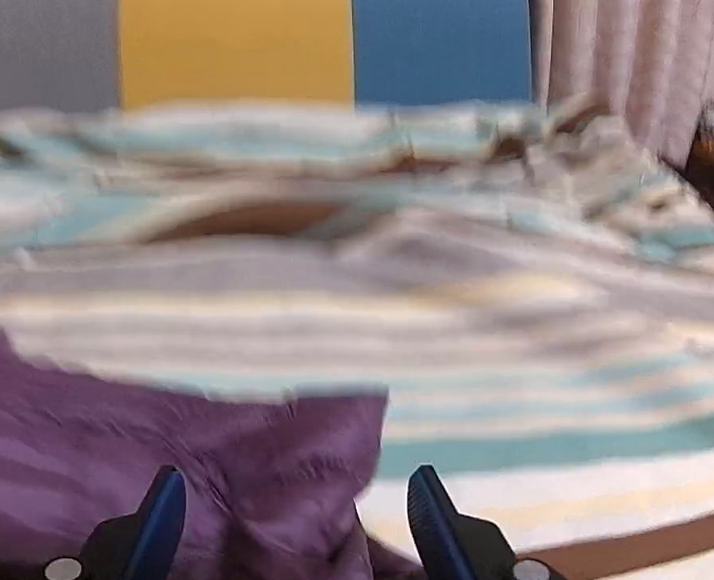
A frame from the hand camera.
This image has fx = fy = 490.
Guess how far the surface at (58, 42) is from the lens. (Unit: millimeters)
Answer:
about 623 millimeters
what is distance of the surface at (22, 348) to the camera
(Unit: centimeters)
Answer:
about 18.9 centimeters
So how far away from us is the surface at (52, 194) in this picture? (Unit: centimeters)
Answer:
about 37.5 centimeters
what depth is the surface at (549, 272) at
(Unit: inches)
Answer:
about 9.6 inches
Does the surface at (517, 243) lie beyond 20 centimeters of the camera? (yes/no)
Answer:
yes
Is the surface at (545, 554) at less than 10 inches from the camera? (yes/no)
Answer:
yes
